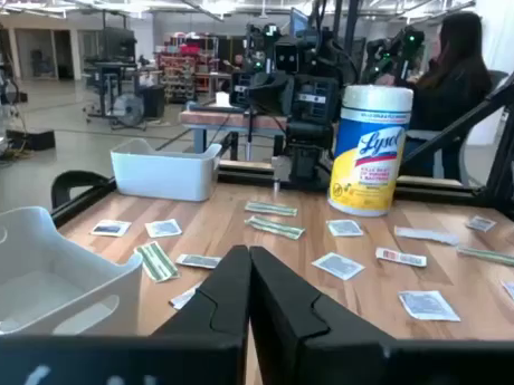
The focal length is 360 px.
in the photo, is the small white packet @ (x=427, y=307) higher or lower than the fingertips lower
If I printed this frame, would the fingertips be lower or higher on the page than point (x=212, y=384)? higher
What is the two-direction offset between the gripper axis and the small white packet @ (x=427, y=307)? right by 21.5 cm and down by 18.3 cm
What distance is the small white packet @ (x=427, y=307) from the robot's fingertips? ~36.8 cm
